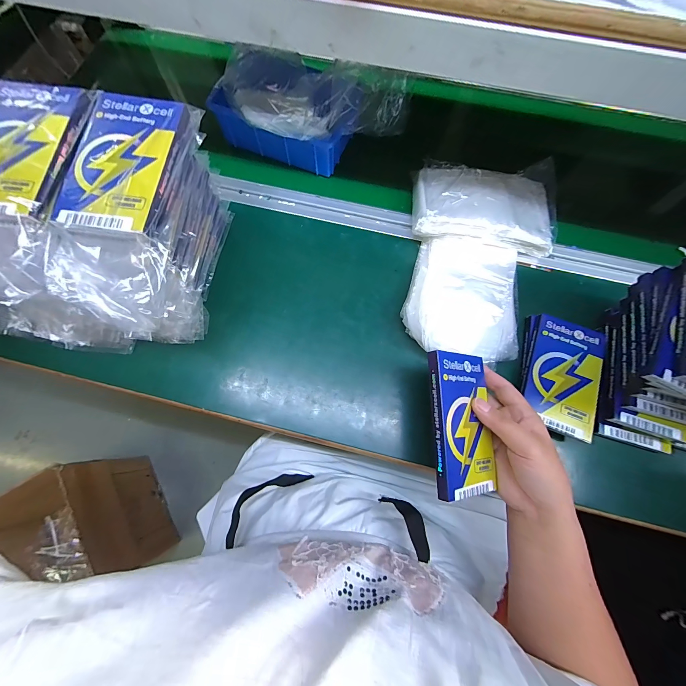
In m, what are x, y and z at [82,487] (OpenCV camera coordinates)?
(-0.614, 0.340, 0.696)

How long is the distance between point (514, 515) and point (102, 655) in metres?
0.316

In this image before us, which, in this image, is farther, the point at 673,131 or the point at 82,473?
the point at 82,473

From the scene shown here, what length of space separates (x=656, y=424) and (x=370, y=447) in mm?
298

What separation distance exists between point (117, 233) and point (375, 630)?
1.102 feet

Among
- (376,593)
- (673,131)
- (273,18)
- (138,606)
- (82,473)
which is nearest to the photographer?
(138,606)

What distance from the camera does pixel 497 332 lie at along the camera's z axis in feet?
1.210

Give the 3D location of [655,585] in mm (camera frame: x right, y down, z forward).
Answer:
(477, 370, 451)

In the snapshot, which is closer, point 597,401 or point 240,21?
point 240,21

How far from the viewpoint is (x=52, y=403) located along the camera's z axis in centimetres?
105.8

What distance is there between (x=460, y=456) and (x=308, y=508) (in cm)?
19.6

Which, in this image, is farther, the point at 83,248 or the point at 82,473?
the point at 82,473

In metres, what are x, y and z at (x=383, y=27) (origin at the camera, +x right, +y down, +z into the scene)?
(0.034, -0.265, 0.248)

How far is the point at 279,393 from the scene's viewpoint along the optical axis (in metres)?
0.354

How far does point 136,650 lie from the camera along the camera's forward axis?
0.160m

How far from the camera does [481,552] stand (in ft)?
1.305

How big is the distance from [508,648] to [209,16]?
57.4 centimetres

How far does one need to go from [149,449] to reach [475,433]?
111.6 cm

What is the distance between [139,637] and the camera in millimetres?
166

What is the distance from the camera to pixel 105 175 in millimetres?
243

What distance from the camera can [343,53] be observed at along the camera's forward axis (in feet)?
0.889

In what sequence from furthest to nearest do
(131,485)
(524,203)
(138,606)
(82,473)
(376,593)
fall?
(131,485) > (82,473) > (524,203) > (376,593) > (138,606)

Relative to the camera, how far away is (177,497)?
97.3cm
